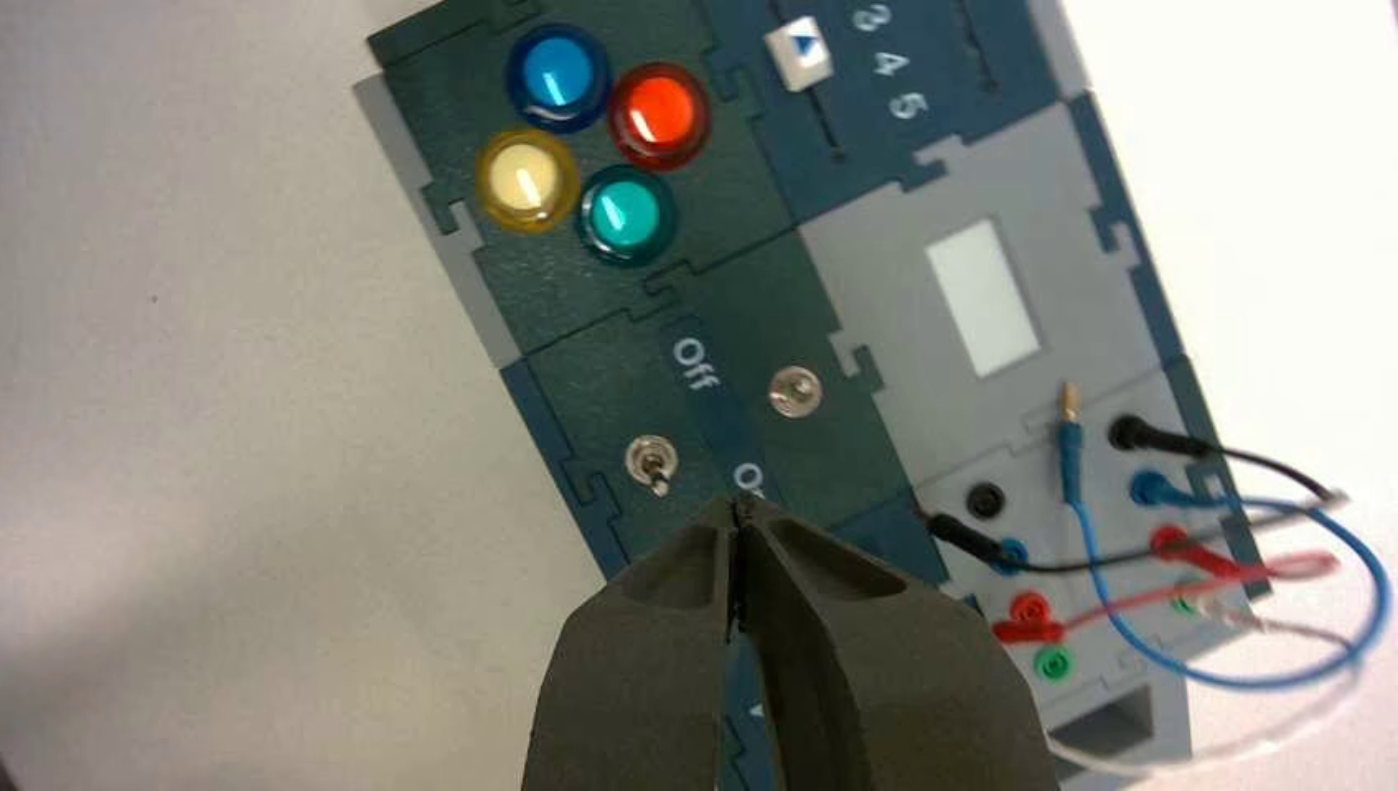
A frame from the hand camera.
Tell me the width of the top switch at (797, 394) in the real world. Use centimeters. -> Around 1.8cm.
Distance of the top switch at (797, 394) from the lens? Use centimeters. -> Around 23.5cm.
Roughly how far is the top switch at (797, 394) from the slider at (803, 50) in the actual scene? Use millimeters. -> Around 106mm.
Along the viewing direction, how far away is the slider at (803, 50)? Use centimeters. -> Around 20.8cm.
